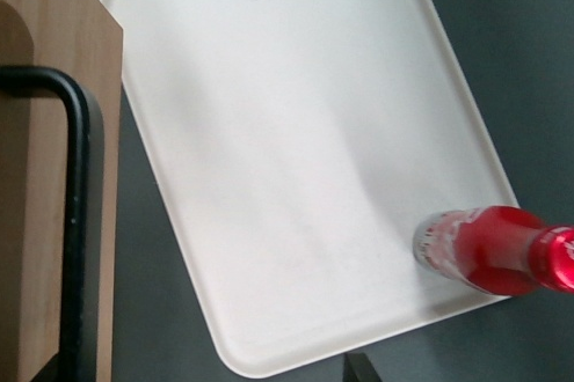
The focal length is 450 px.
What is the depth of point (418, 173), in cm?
37.3
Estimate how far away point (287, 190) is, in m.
0.39
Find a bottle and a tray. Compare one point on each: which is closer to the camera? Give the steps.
Bottle: pixel (499, 248), depth ≈ 23.3 cm
Tray: pixel (307, 117), depth ≈ 38.7 cm
Depths: 23.3 < 38.7
Closer to the camera: bottle
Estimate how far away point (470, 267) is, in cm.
25.8
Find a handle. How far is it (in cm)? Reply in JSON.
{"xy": [16, 80], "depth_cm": 13.8}
